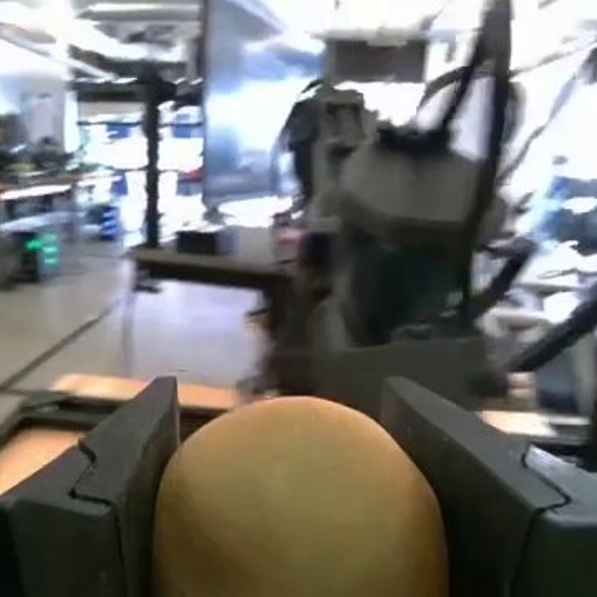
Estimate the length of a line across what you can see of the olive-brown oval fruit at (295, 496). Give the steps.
Real size ≈ 4.1 cm
Edges: (158, 496), (435, 496)
Apparent size = 435 - 158 = 277 px
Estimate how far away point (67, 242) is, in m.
5.716
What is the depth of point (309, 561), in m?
0.065
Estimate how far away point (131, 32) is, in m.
5.358
